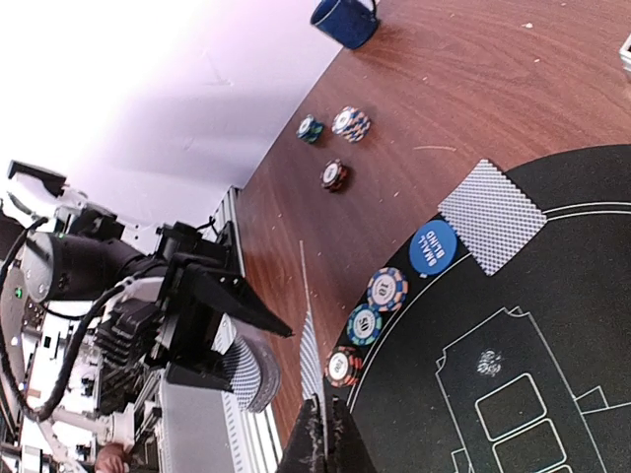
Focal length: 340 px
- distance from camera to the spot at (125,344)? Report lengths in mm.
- approx. 156 millimetres
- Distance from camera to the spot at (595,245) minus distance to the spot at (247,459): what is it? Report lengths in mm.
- approx. -210 millimetres
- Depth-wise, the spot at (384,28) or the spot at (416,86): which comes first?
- the spot at (416,86)
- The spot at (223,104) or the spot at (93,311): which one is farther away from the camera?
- the spot at (223,104)
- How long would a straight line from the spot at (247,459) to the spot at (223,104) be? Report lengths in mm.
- approx. 642 millimetres
